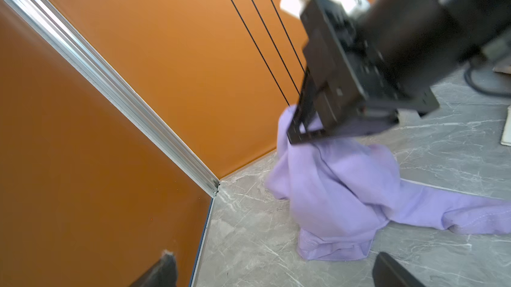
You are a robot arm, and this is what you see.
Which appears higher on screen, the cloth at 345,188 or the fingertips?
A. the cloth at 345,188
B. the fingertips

A

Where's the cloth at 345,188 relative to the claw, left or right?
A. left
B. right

B

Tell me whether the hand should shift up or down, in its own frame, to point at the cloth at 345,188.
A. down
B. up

A

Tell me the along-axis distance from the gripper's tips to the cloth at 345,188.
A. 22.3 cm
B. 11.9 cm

B

